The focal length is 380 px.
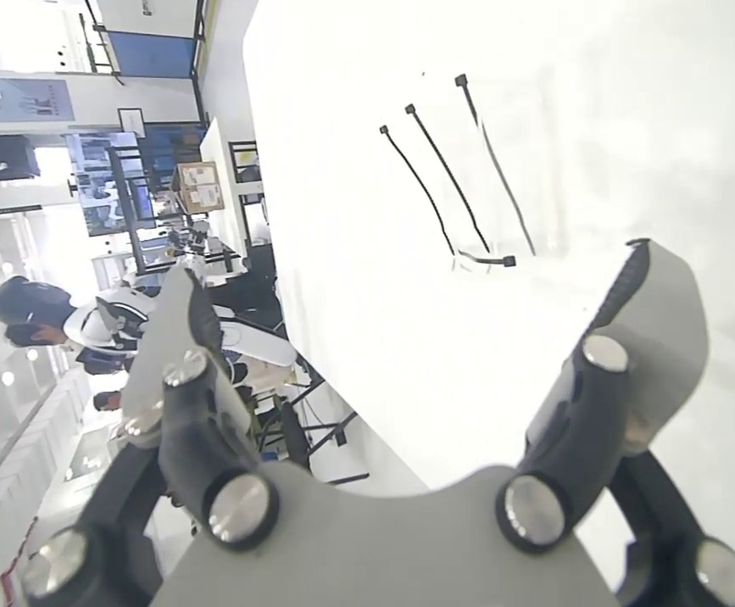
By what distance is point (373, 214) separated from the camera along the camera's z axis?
36.7 centimetres

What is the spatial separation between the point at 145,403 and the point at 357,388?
1.528 feet

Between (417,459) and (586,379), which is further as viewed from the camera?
(417,459)

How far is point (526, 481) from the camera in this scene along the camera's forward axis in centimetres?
6.1

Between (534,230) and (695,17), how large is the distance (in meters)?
0.11

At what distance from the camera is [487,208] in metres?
0.22

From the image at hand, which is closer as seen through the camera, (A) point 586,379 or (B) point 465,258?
(A) point 586,379

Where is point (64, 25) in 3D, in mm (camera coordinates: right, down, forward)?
(-3235, -3033, 4106)

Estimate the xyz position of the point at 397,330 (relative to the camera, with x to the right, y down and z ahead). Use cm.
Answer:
(3.3, 2.3, 38.7)

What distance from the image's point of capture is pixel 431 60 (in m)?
0.22

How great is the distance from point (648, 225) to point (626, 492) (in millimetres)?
113

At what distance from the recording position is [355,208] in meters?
0.40

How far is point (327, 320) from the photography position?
59.9 centimetres

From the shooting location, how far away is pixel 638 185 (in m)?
0.14

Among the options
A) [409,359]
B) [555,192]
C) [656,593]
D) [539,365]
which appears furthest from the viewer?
[409,359]

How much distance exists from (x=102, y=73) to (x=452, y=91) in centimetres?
539.0

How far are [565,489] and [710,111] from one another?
13.8cm

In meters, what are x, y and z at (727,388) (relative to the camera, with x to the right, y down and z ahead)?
(0.142, 0.033, 0.137)

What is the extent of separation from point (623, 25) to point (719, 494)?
19.8 cm

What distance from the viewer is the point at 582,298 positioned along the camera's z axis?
0.18m

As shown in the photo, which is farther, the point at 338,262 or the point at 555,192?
the point at 338,262

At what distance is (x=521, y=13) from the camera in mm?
153

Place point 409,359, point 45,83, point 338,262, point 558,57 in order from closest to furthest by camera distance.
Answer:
point 558,57 → point 409,359 → point 338,262 → point 45,83
